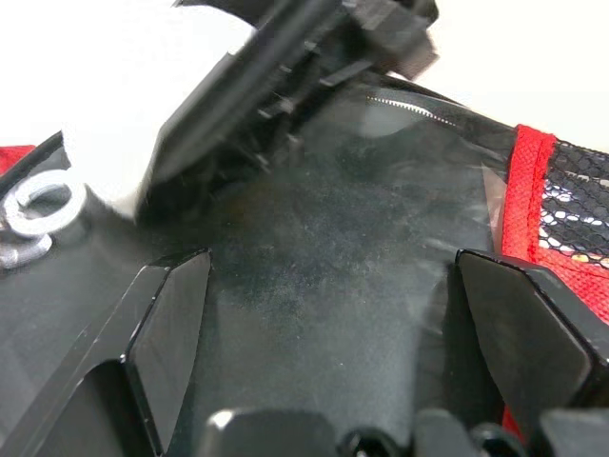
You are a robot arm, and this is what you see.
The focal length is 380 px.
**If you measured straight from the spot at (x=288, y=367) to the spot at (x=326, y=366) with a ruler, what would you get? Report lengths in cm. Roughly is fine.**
1cm

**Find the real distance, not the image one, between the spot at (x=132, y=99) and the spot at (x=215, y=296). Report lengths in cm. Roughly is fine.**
5cm

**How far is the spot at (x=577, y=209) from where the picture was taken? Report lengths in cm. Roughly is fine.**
12cm

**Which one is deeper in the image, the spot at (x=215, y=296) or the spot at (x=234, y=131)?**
the spot at (x=215, y=296)

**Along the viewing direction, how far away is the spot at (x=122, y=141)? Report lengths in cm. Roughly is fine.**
9cm

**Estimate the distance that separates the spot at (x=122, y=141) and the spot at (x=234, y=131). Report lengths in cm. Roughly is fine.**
3cm

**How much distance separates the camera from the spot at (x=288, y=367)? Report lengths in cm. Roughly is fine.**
9cm

